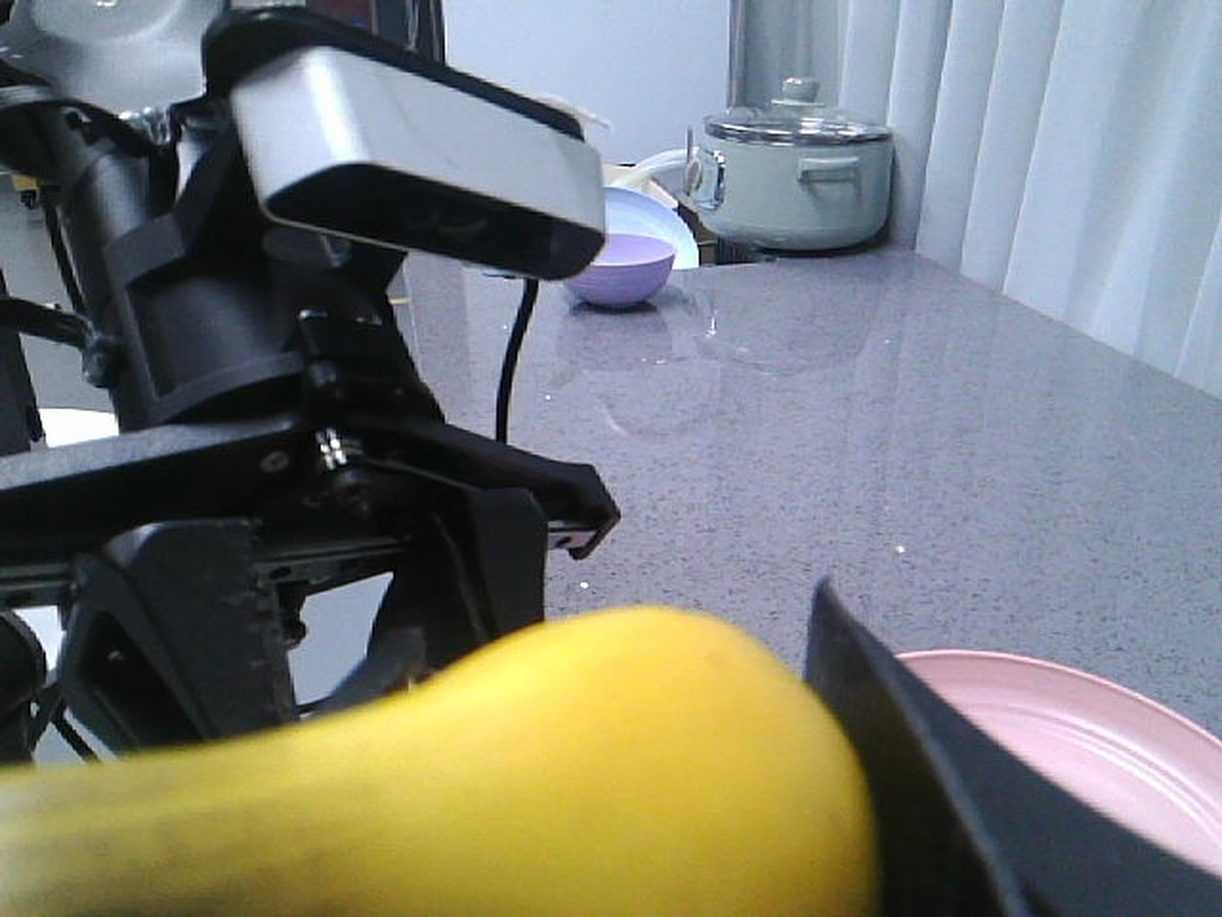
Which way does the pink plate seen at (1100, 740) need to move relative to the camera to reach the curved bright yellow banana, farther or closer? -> closer
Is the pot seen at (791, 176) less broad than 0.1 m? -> No.
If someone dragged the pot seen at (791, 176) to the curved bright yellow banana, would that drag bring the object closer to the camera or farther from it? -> closer
